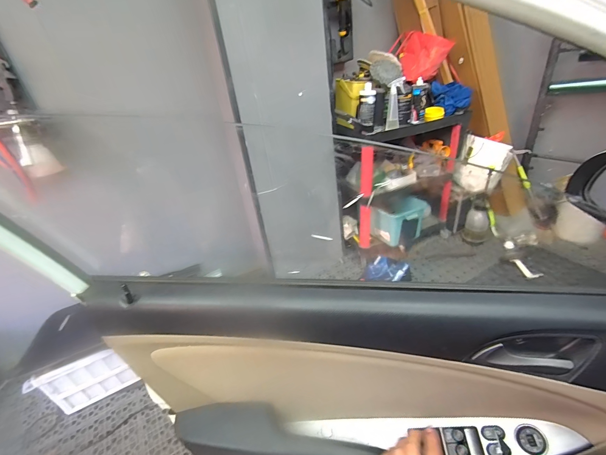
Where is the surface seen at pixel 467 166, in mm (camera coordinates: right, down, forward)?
(1064, -393, 1924)

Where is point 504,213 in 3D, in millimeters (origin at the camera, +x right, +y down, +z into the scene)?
(1468, -102, 2167)

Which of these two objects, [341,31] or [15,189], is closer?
[15,189]

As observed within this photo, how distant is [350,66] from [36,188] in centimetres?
170.2

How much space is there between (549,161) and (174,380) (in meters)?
2.67

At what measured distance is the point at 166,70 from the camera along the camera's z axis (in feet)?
4.65

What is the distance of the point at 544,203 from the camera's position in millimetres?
2063

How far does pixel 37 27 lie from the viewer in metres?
1.16

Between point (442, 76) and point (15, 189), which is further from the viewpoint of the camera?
point (442, 76)

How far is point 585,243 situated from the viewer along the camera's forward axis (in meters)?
1.93

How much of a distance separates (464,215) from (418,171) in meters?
0.53

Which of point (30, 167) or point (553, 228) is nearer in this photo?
point (30, 167)

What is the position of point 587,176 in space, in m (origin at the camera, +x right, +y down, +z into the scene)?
(0.495, -0.089, 0.518)

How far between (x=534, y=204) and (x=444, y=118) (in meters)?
1.07

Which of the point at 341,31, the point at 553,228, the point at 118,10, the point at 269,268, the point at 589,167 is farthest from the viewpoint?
the point at 553,228

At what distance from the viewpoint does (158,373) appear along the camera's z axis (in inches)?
18.75

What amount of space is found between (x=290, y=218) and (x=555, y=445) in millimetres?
1501

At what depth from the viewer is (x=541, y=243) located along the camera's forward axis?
77.20 inches

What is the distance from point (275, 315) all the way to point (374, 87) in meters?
1.49

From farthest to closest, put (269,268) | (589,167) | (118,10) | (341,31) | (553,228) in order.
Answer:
(553,228), (269,268), (341,31), (118,10), (589,167)

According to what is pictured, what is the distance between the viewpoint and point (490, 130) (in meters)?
1.91

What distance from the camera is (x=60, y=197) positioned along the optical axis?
4.617 ft

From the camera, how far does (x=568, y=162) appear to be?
206.1cm
